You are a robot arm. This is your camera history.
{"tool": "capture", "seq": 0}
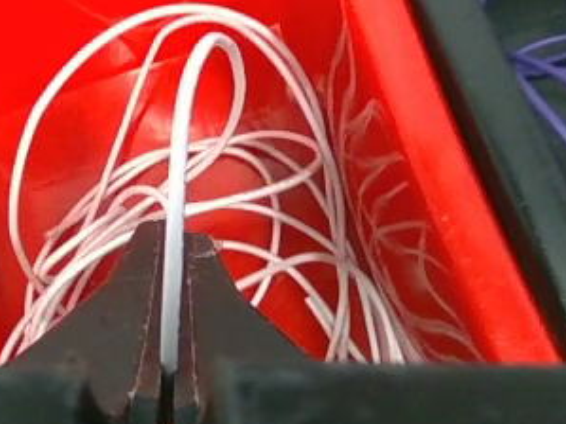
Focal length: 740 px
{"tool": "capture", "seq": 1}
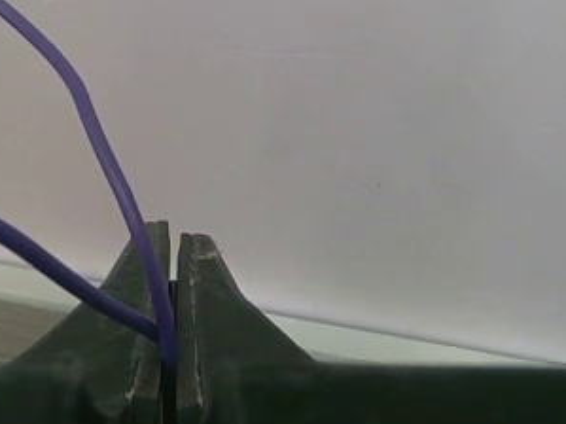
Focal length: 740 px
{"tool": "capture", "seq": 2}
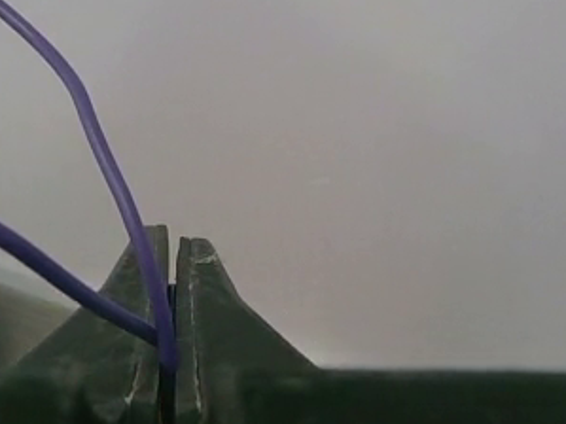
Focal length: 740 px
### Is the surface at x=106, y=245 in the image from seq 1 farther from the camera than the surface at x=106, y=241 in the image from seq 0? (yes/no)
Yes

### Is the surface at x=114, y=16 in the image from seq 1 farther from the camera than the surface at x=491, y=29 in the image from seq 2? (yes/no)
No

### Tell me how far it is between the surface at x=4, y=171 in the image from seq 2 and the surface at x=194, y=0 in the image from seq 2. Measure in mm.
338 mm

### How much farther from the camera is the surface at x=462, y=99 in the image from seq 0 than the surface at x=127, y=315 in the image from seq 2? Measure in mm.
31 mm

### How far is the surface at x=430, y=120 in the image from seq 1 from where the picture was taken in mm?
345 mm

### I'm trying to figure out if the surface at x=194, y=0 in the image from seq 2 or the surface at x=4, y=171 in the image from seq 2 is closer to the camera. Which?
The surface at x=194, y=0 in the image from seq 2

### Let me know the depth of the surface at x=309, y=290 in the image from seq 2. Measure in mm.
592 mm

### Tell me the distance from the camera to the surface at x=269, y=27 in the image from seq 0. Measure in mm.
189 mm

